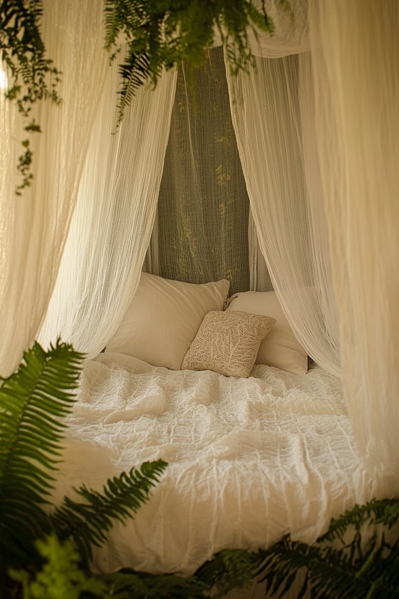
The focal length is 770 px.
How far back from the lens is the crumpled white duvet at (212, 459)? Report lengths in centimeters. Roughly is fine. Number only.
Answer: 293
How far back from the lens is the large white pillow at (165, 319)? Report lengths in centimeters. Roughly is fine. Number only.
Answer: 425
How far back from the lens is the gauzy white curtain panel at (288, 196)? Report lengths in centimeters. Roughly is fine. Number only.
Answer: 392
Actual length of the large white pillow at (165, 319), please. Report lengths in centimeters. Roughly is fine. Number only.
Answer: 76
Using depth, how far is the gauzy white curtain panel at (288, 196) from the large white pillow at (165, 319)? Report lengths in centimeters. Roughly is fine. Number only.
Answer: 96
